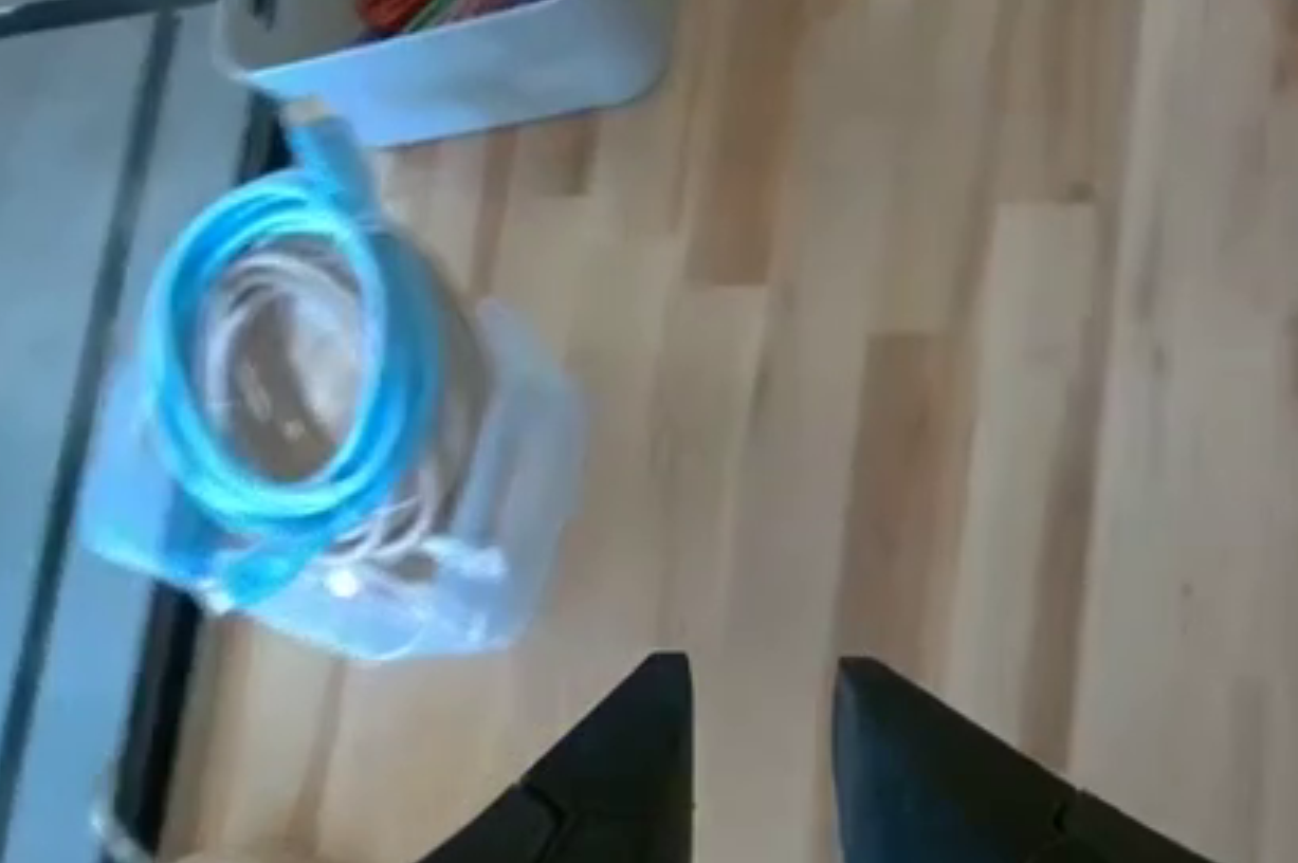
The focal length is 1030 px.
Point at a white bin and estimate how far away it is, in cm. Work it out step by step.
Position in the image: (566, 55)
Endpoints: (220, 53), (668, 53)
Size in the image = 668 − 220 = 448 px
True size ≈ 20.2 cm
Depth = focal length × true size ÷ size in the image = 1030 × 20.2 ÷ 448 = 46.4 cm
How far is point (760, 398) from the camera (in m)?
0.414
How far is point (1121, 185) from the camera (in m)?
0.371
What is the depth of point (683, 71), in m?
0.455
